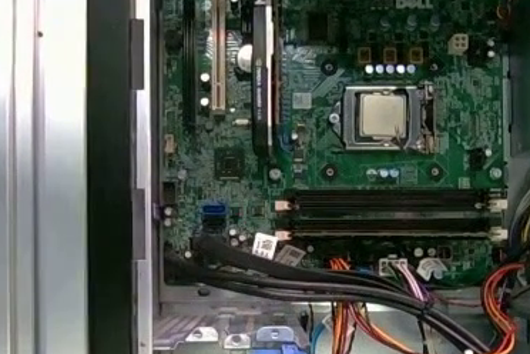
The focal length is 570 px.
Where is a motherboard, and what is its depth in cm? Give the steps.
Pixel: (332, 83)
Endpoints: (163, 103), (502, 103)
Span in pixels = 502 − 163 = 339 px
Physical span ≈ 24.1 cm
Distance from the camera = focal length × physical span ÷ span in pixels = 570 × 24.1 ÷ 339 = 40.5 cm
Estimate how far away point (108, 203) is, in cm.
24.5
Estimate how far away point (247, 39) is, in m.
0.394
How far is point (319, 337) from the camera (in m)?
0.409
